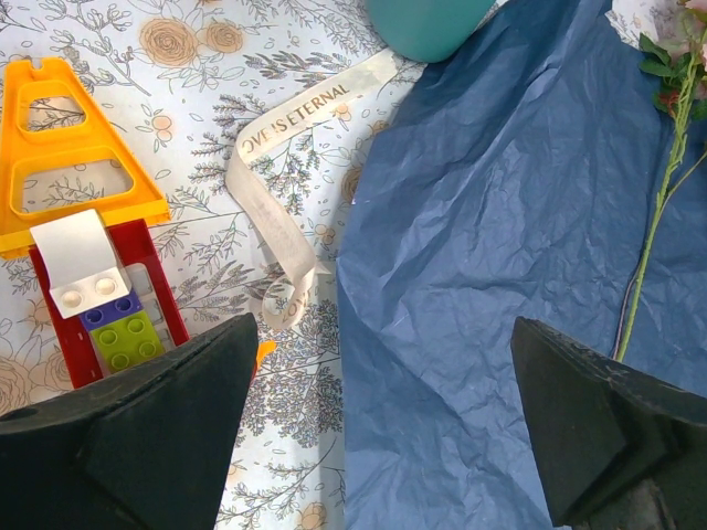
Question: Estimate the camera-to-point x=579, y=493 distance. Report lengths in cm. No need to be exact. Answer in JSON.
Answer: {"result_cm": 9}

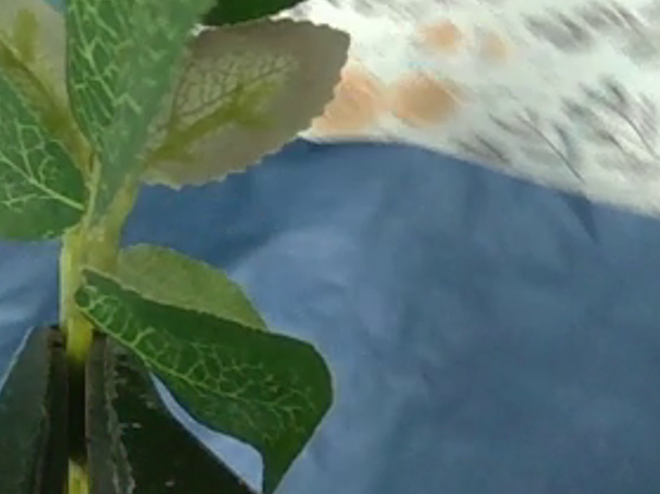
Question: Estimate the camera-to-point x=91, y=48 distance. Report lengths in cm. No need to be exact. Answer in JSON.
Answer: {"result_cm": 10}

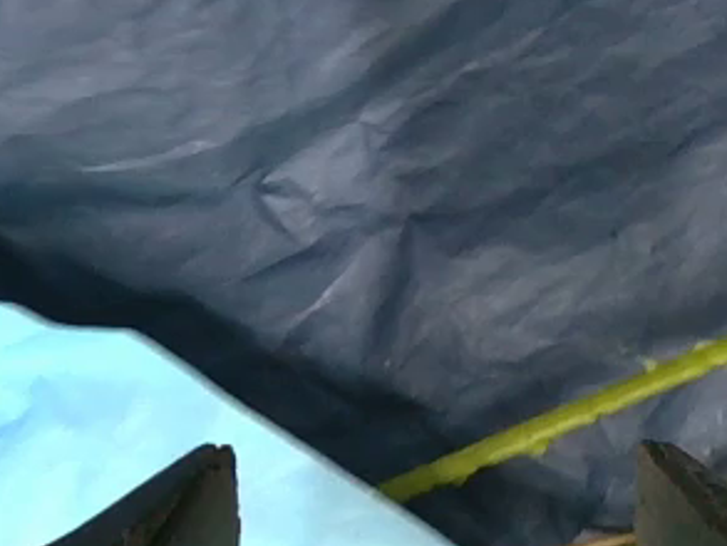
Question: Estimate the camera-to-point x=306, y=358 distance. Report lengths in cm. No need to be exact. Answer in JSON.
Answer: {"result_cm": 22}

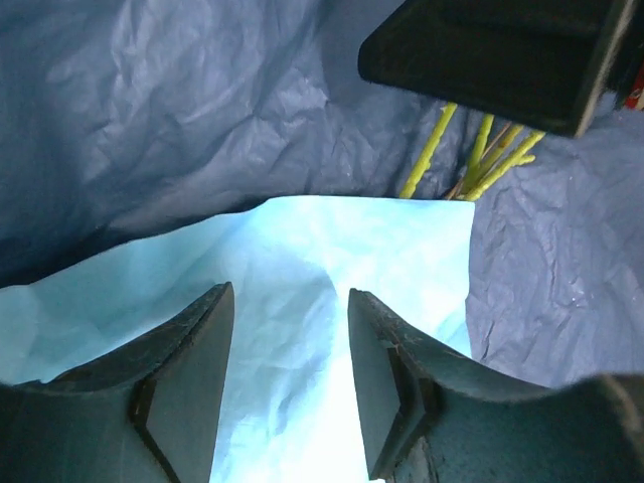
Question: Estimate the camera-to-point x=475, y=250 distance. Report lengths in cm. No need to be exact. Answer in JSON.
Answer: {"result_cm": 22}

